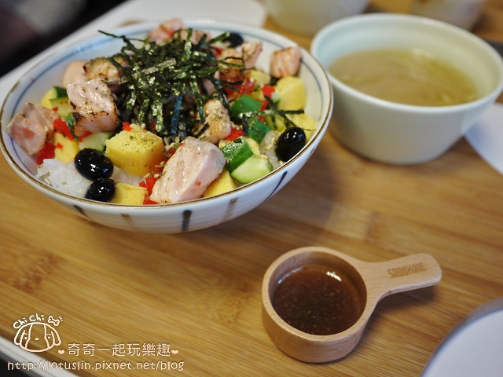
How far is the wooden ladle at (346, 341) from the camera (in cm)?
23.0
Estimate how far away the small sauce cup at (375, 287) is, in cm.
23.0
